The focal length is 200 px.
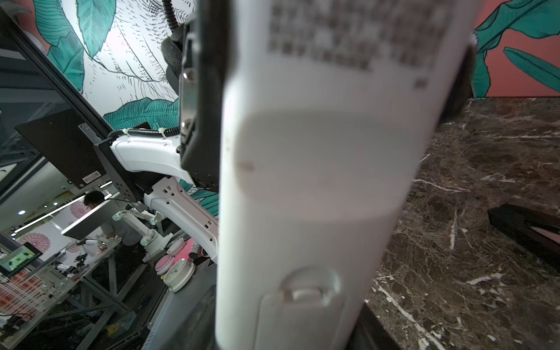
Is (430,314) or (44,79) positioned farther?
(44,79)

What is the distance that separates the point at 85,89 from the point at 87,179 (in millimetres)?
284

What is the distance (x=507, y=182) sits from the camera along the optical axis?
1.131 ft

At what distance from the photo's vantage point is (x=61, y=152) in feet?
2.12

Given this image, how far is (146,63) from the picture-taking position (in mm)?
576

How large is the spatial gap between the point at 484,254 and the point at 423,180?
0.667 feet

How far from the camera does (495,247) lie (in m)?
0.28

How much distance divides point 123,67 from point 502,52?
102.3 centimetres

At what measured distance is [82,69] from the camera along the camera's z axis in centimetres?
57.4

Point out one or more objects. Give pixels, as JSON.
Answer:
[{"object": "white battery cover", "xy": [300, 321]}]

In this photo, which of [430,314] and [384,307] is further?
[430,314]

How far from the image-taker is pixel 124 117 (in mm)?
631

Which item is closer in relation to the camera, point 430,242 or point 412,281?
point 412,281

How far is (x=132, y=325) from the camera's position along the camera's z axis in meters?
2.53

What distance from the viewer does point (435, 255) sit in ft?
1.06

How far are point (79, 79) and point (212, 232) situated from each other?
2.035 ft

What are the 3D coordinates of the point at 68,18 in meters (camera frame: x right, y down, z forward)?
(-0.562, -0.409, 0.527)

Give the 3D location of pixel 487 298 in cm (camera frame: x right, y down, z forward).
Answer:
(26.8, 13.9, 24.9)
